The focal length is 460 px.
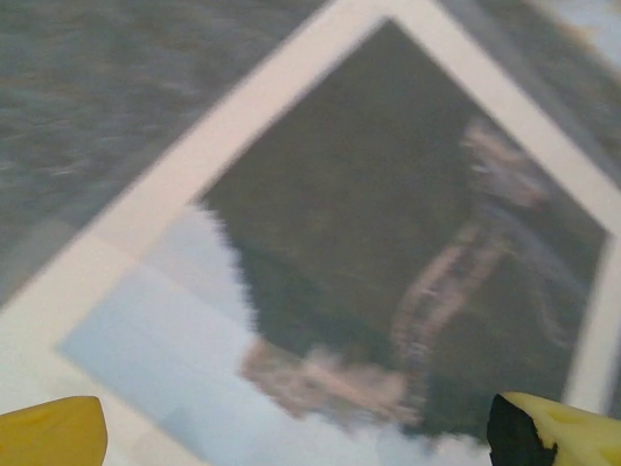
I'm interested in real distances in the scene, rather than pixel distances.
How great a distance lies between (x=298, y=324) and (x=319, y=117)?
126 millimetres

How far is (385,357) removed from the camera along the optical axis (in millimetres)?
244

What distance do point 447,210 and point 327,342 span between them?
0.126 m

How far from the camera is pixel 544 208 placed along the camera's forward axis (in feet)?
1.136

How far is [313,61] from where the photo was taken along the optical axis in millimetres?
292

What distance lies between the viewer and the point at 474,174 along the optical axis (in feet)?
1.060

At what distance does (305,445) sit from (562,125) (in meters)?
0.340

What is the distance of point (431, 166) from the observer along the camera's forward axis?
12.06 inches

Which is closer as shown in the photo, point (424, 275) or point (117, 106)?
point (117, 106)

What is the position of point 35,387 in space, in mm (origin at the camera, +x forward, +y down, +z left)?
(171, 60, 107)

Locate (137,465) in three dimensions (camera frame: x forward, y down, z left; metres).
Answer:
(0.177, 0.093, 0.070)

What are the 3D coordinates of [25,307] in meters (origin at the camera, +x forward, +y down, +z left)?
(0.178, 0.030, 0.115)

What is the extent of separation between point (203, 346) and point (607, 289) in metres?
0.308

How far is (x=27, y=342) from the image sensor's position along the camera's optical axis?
0.174 meters

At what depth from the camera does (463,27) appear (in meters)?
0.378

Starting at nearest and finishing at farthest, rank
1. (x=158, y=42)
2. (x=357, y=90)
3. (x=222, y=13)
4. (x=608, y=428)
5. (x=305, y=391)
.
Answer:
(x=608, y=428), (x=305, y=391), (x=158, y=42), (x=222, y=13), (x=357, y=90)

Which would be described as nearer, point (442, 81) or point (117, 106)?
point (117, 106)

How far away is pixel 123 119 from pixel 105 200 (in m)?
0.044

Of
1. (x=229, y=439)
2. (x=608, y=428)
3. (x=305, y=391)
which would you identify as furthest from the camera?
(x=305, y=391)

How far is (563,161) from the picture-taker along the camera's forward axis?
37.8cm

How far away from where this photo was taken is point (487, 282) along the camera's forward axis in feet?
0.971

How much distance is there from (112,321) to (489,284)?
22.5 centimetres
